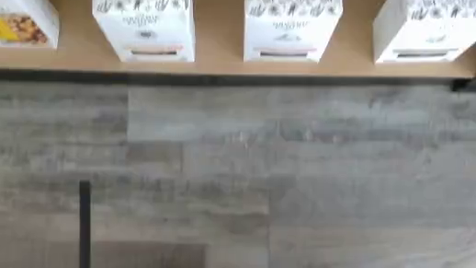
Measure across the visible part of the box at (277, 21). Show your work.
True span ≈ 11.8 cm
Opposite edges: (245, 21), (337, 23)
Apparent span = sqrt((337 - 245)^2 + (23 - 21)^2) = 92 px
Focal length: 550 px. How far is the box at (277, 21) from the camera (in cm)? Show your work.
Distance from the camera = focal length * true span / apparent span = 550 * 11.8 / 92 = 70.5 cm
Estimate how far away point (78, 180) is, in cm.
95.6
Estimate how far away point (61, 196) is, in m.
0.955
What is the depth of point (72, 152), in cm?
95.9
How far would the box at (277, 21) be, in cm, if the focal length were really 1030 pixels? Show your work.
Distance from the camera = focal length * true span / apparent span = 1030 * 11.8 / 92 = 132.1 cm
